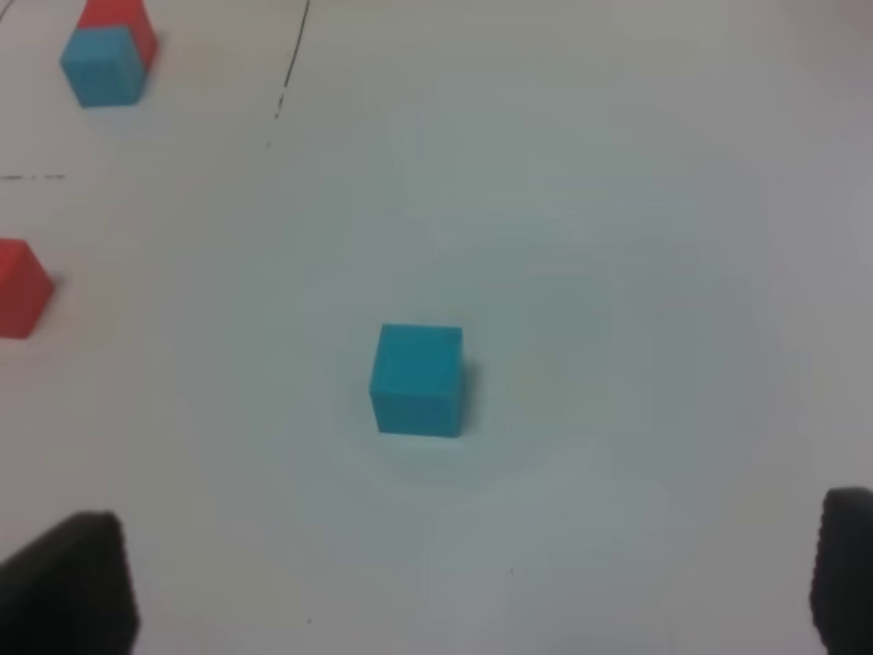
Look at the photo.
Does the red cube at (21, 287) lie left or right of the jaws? left
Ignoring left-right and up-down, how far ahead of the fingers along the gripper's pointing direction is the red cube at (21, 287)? 0.331 m
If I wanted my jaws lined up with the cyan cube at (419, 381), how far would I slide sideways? left by 0.004 m
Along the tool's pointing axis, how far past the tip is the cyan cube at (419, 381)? 0.246 m
